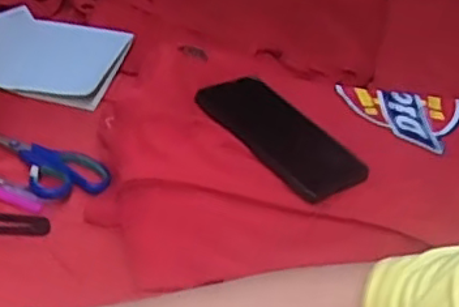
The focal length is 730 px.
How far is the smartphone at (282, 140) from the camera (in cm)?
67.1
